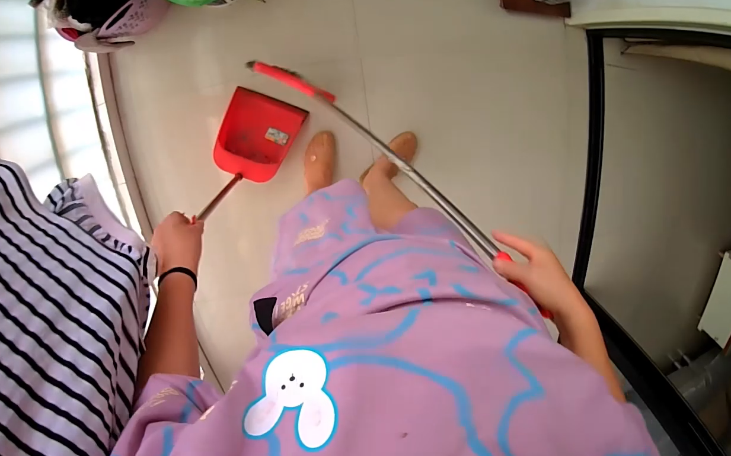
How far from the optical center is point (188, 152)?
133.4cm

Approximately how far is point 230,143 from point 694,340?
3090mm

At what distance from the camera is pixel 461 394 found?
0.182 meters

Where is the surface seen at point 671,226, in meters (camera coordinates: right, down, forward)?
(1.540, -0.062, 1.349)

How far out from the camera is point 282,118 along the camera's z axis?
1073 millimetres

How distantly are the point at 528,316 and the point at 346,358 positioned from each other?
16.3 centimetres

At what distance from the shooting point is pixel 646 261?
1.413 m

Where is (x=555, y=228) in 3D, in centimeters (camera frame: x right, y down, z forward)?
(78.3, -1.5, 136.2)

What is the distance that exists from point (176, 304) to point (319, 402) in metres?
0.286

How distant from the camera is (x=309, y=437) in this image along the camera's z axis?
163mm

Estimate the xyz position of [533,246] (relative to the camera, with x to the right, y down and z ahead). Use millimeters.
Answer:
(222, 20, 444)

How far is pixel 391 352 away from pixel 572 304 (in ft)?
0.932

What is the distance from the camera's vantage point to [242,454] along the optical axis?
0.510 feet

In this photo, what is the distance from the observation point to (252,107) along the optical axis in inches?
41.91

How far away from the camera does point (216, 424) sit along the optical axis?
15.7 cm

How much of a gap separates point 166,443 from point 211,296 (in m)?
1.518

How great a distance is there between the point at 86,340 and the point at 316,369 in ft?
0.646

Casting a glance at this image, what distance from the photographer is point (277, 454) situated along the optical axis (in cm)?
16.2
